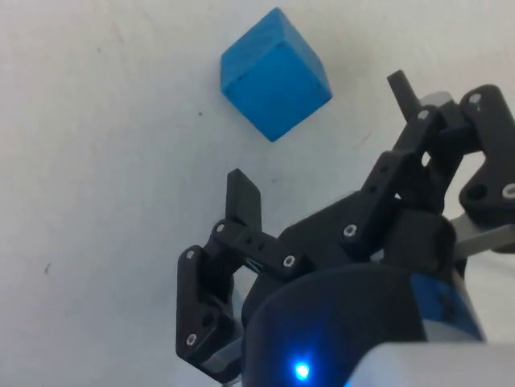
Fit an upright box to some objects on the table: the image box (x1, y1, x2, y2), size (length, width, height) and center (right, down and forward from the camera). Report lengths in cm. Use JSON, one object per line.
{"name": "blue cube", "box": [220, 8, 332, 141], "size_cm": [5.1, 5.1, 4.9], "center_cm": [1.1, -7.7, 31.0]}

